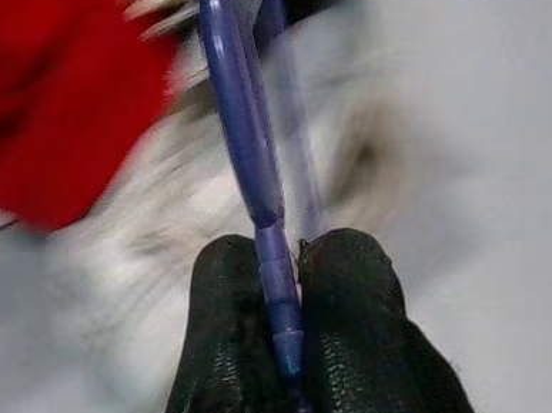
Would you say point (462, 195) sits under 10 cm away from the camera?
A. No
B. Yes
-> A. No
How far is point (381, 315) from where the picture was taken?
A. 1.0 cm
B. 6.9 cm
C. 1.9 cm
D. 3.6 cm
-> B. 6.9 cm
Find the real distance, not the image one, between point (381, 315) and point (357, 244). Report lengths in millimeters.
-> 17 mm
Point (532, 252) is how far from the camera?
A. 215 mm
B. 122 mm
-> A. 215 mm
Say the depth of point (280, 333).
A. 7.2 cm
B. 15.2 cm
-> A. 7.2 cm
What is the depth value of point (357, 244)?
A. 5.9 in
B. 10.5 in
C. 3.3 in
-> C. 3.3 in
